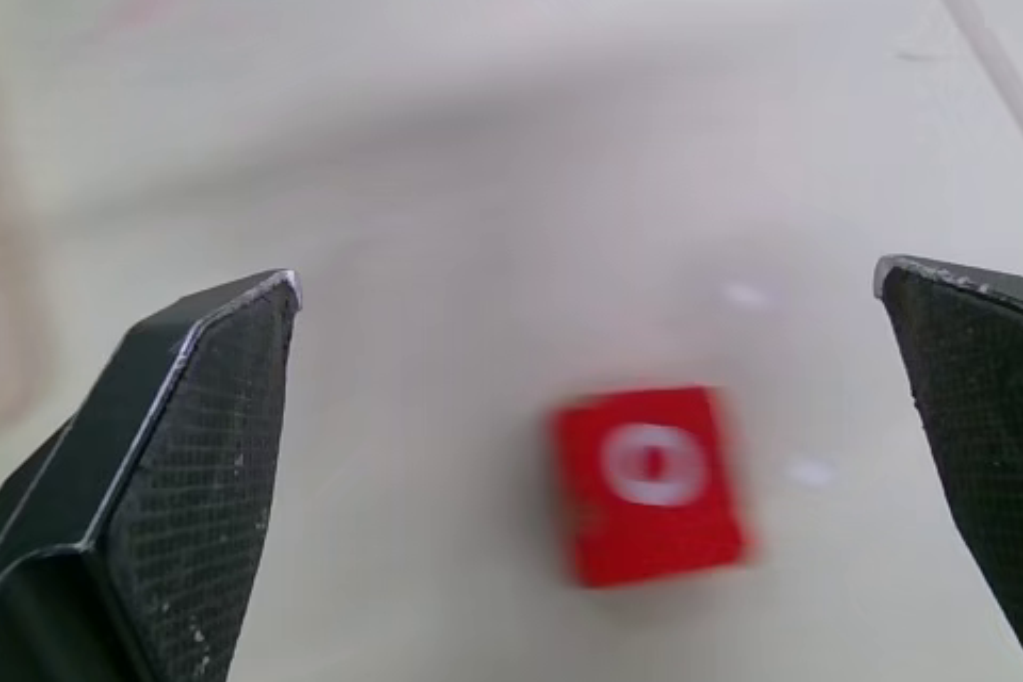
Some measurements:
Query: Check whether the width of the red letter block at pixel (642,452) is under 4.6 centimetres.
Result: yes
